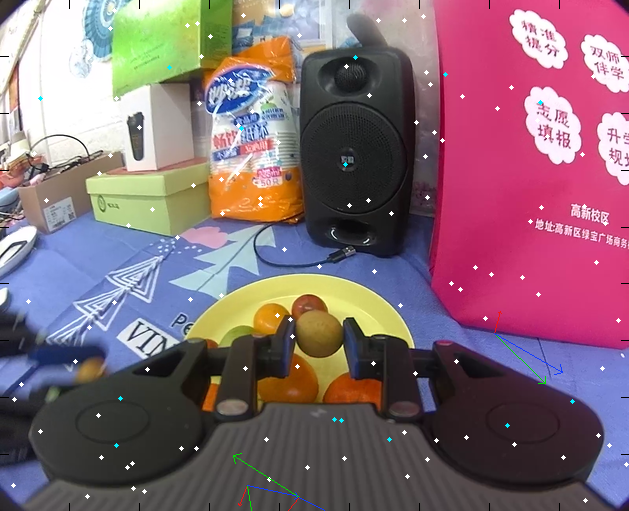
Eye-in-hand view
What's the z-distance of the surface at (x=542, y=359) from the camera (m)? 0.184 m
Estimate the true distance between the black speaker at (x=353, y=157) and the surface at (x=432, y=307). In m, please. 0.165 m
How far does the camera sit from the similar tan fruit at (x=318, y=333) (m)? 0.125 m
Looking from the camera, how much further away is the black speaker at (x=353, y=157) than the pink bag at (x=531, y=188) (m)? 0.098 m
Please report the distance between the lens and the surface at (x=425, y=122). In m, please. 0.350 m
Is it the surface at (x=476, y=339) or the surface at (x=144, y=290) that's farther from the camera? the surface at (x=144, y=290)
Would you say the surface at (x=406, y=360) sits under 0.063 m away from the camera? no
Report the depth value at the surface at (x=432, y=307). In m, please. 0.244 m
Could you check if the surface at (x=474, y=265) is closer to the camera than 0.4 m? yes
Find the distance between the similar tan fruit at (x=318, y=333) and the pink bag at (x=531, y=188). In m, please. 0.205 m
